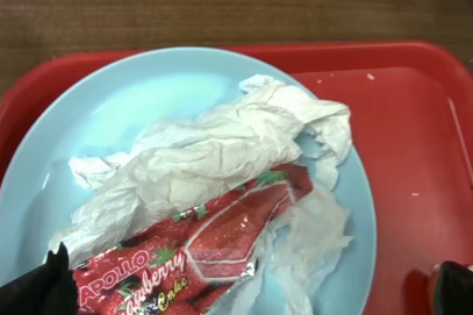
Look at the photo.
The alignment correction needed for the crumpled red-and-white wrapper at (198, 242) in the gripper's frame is 3cm to the left and 4cm down.
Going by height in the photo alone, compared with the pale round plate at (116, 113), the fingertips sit lower.
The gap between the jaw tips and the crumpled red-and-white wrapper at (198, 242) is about 8cm.
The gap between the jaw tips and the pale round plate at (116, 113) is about 13cm.
